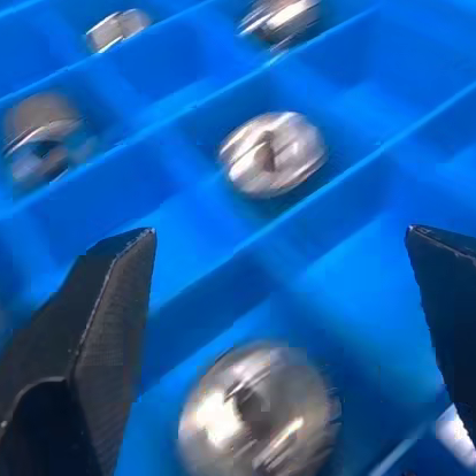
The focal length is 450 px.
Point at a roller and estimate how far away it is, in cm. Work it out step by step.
Position in the image: (260, 413)
Edge pixels: (182, 408), (339, 408)
Span in pixels = 339 − 182 = 157 px
Real span ≈ 3.8 cm
Depth = focal length × real span / span in pixels = 450 × 3.8 / 157 = 10.9 cm
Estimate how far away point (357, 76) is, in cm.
19.7
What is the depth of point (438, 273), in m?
0.088
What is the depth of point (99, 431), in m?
0.065
